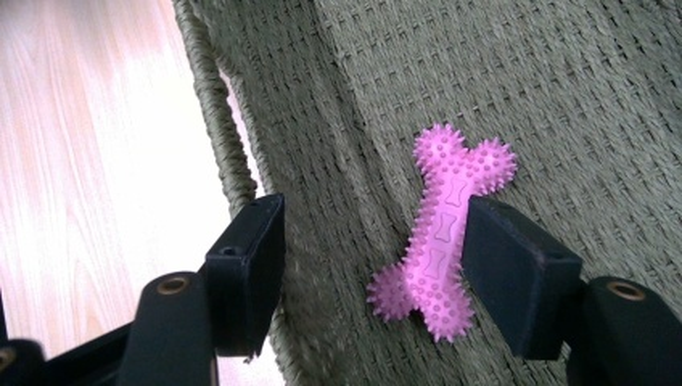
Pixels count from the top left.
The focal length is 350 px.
- Tell me how far into the scene pixel (x=135, y=176) sits, measured from the camera. Give it in cm.
- I'd estimate 26.5 centimetres.
- So how far away from us is pixel (x=150, y=299) in this picture, in cm?
- 6.3 centimetres, roughly.
- For this image, is the camera closer to the pink spiky bone toy at (x=443, y=234) or not, when compared with the basket at (x=563, y=79)?
- yes
- How far from the camera would you say pixel (x=177, y=242) is, in cm?
- Somewhere near 25.1 centimetres.
- how far pixel (x=372, y=361) from the basket at (x=563, y=79)
Give it in cm.
- I get 21.1 centimetres.
